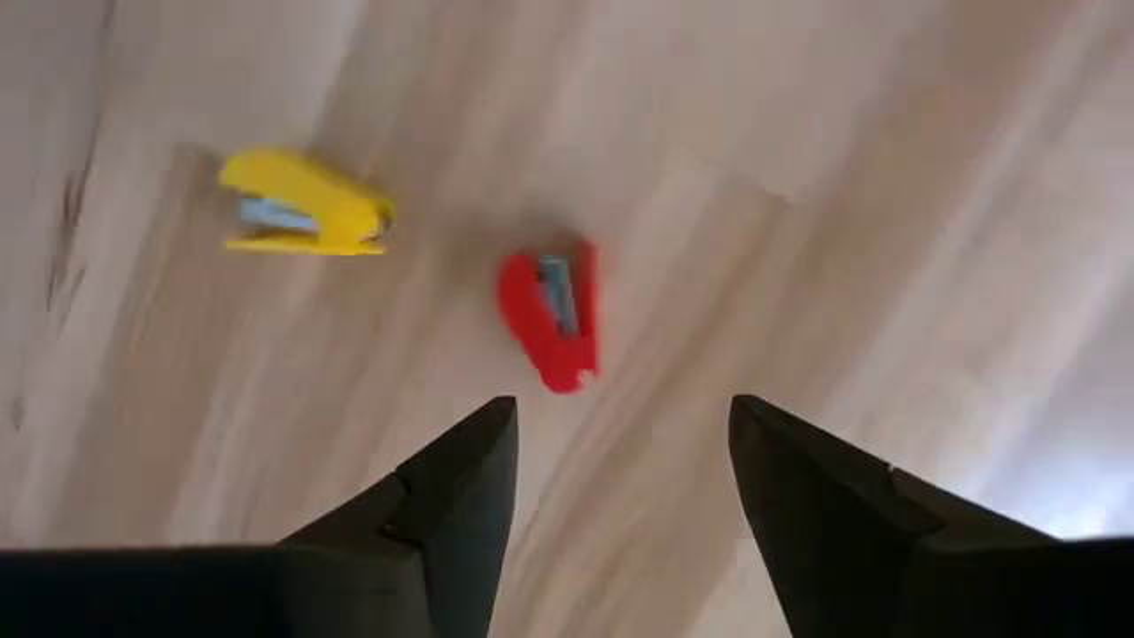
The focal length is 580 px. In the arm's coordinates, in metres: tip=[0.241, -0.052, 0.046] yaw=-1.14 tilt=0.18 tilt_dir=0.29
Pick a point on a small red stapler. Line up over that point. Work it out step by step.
Small red stapler: at (553, 319)
Spot straight below the gripper: (607, 356)
Error right in the picture ≈ -0.014 m
Error up in the picture ≈ 0.012 m
Picture right, in the arm's axes = (cos(yaw), sin(yaw)) = (cos(-1.14), sin(-1.14)) = (0.418, -0.909)
Picture up, in the arm's axes = (-sin(yaw), cos(yaw)) = (0.909, 0.418)
Move = error right × picture right + error up × picture up = -0.014 × (0.418, -0.909) + 0.012 × (0.909, 0.418) = (0.005, 0.018) m
Goal = tip + move = (0.241, -0.052) + (0.005, 0.018) = (0.246, -0.034) m
Distance to move = √(0.005² + 0.018²) = 0.019 m
Lined up before the move (within 0.02 m)? 0.019 < 0.02, so yes
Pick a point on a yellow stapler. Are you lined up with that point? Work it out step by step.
Yellow stapler: at (305, 202)
Spot straight below the gripper: (607, 356)
Error right in the picture ≈ -0.073 m
Error up in the picture ≈ 0.041 m
Picture right, in the arm's axes = (cos(yaw), sin(yaw)) = (cos(-1.14), sin(-1.14)) = (0.418, -0.909)
Picture up, in the arm's axes = (-sin(yaw), cos(yaw)) = (0.909, 0.418)
Move = error right × picture right + error up × picture up = -0.073 × (0.418, -0.909) + 0.041 × (0.909, 0.418) = (0.007, 0.083) m
Goal = tip + move = (0.241, -0.052) + (0.007, 0.083) = (0.248, 0.031) m
Distance to move = √(0.007² + 0.083²) = 0.083 m
Lined up (within 0.02 m)? 0.083 ≥ 0.02, so no
